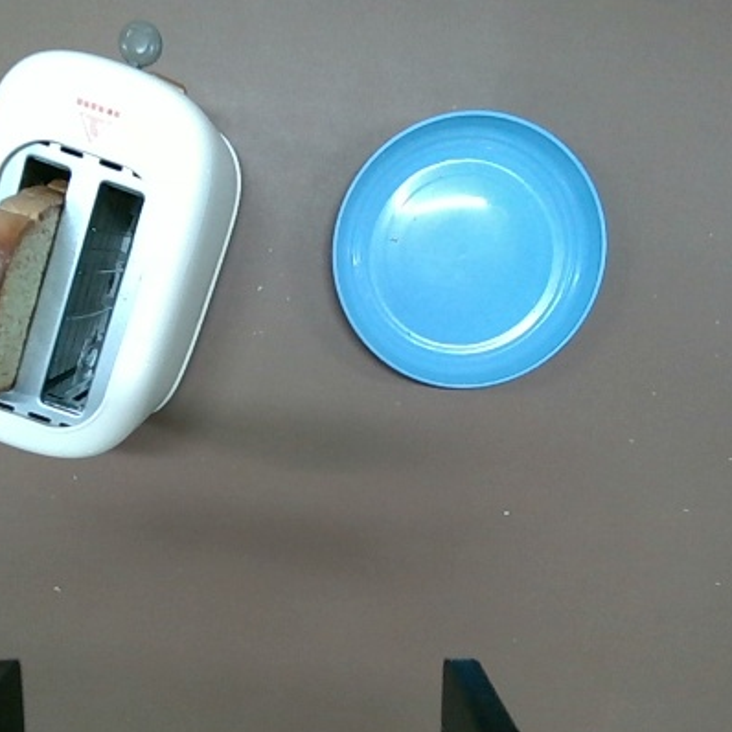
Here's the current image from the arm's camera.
1. In the direction the gripper is pointing, how far off is the toaster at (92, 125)? No need to be exact. Write numbers in words.
Nine inches.
2. How should the TCP move, along its own three axes, to reach the slice at (13, 236)? No need to be exact. Write numbers in words.
Left: five inches; up: five inches; forward: seven inches.
3. Quick one: fingertip distance to the plate at (468, 251)? No need to be exact. Write numbers in words.
Seventeen inches.
4. In this camera frame, is the toaster above or below where the gripper is pointing, i.e. should it move up or down?
Up.
5. In this picture, the toaster is left of the gripper or right?
Left.
